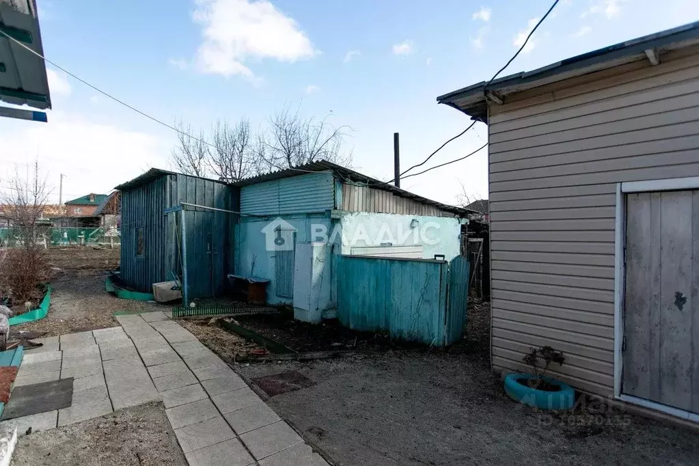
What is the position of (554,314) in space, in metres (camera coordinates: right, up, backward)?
(2.38, -0.95, -4.09)

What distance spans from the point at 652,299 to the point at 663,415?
43.4 inches

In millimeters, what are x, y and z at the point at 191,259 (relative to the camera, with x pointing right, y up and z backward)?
(-4439, -759, -9914)

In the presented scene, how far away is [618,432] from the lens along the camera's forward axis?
128 inches

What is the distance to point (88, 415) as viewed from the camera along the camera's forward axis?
139 inches

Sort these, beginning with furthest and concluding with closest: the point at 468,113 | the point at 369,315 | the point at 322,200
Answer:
the point at 322,200, the point at 369,315, the point at 468,113

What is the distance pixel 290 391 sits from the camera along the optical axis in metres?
4.15

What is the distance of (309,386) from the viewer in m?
4.29

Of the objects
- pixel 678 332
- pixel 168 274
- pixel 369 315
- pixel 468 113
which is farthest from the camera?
pixel 168 274

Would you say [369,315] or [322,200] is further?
[322,200]

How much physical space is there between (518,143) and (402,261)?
2.76m

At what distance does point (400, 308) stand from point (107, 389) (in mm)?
4347

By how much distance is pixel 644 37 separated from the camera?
126 inches

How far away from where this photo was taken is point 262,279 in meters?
9.66

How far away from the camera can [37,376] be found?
4453 millimetres

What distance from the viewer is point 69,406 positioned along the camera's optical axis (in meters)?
3.70

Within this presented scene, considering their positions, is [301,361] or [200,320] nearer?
[301,361]

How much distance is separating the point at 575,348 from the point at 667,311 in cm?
93

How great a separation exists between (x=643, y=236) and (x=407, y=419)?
3.01m

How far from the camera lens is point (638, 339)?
3586mm

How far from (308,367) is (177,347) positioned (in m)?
2.24

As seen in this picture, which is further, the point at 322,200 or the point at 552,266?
the point at 322,200

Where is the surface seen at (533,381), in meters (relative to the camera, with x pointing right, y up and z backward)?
(2.08, -1.67, -3.97)
